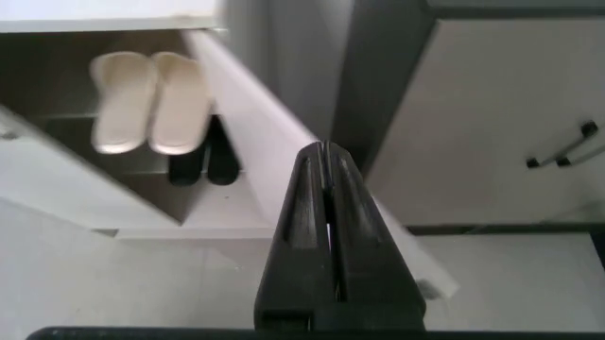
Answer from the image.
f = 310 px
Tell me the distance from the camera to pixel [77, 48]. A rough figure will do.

About 54 cm.

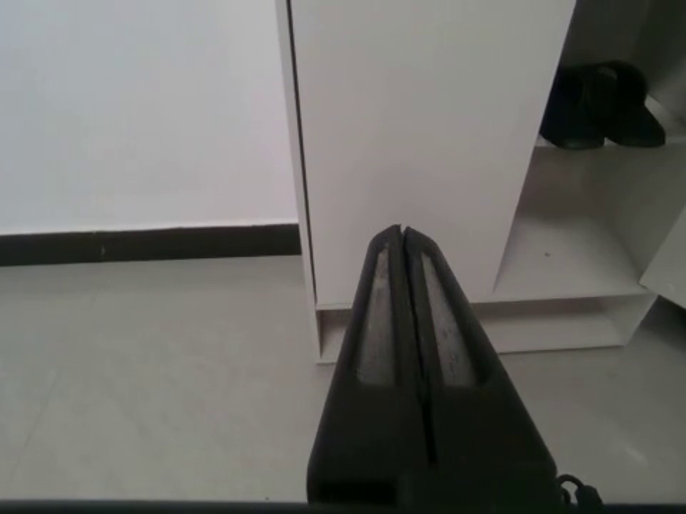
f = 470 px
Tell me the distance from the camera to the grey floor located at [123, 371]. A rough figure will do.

About 74 cm.

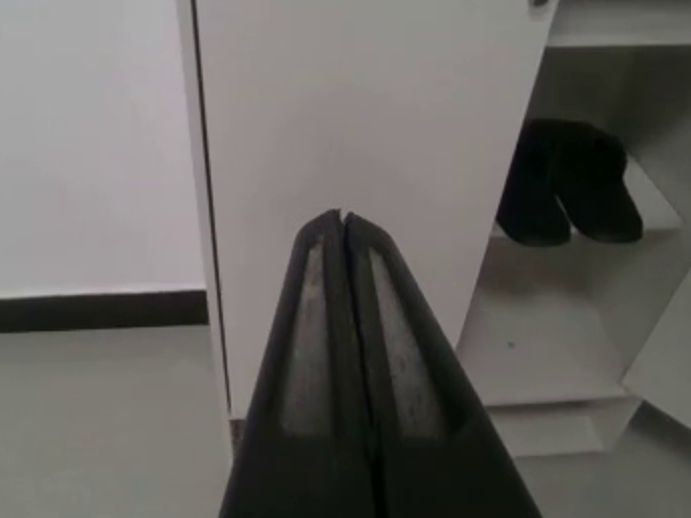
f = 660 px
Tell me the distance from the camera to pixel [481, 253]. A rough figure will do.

About 61 cm.

